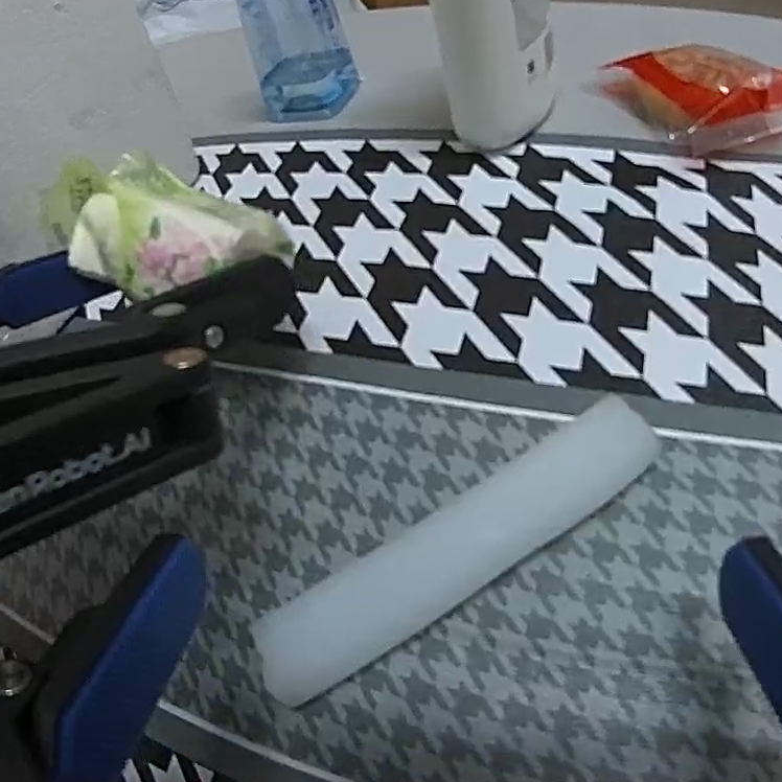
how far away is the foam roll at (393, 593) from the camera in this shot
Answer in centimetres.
~13.6 cm
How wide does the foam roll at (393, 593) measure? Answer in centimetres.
~2.0 cm
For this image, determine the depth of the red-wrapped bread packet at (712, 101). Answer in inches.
~8.8 in
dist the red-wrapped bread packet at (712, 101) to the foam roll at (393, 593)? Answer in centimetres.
~20.9 cm
